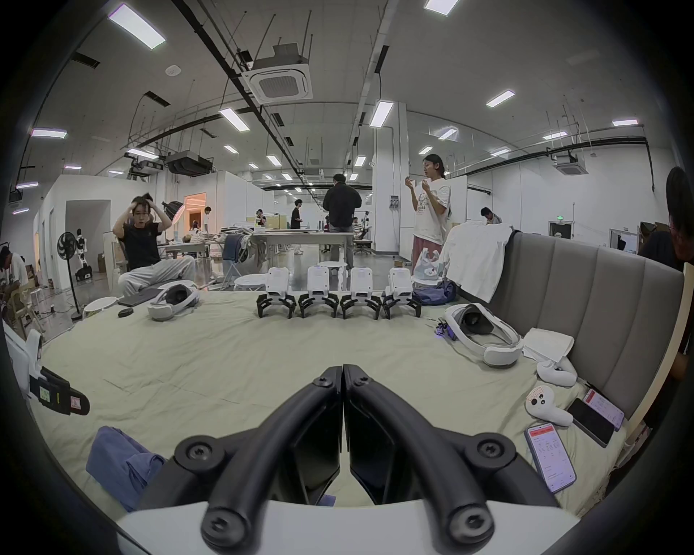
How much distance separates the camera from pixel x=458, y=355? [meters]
Along the camera's viewing axis, pixel x=458, y=355 is 0.50 meters out.
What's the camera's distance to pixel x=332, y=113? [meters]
Along the camera's viewing axis, pixel x=332, y=113 is 5.37 meters out.
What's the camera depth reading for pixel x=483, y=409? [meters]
Measured from the camera, pixel x=483, y=409 is 0.30 meters away.
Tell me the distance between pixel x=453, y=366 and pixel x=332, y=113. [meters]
The straight-line distance between pixel x=453, y=366 and pixel x=332, y=113 is 7.52 meters.
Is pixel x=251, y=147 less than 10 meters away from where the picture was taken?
yep
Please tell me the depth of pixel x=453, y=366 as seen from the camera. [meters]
Pixel x=453, y=366 sits 0.46 meters from the camera.
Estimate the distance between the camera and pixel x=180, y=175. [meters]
The camera depth at pixel x=180, y=175 is 5.33 meters.
